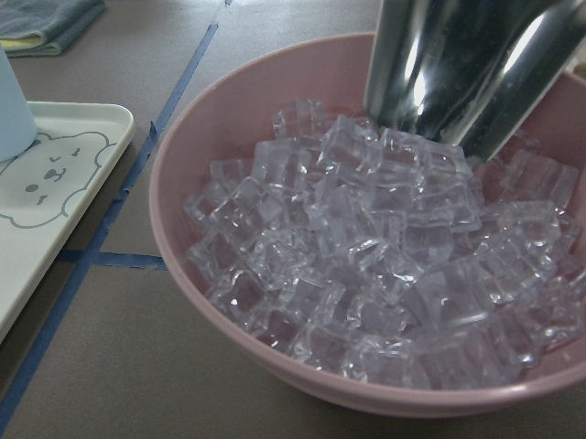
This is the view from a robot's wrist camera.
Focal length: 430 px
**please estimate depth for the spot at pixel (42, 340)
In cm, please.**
23.2 cm, roughly.

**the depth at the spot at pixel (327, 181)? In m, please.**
Its depth is about 0.205 m.

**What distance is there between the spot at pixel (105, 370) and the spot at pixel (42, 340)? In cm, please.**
Around 4.5 cm.

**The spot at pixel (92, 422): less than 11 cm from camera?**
no

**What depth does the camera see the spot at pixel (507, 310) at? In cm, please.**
Approximately 17.2 cm.

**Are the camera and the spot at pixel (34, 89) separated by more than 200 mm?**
yes

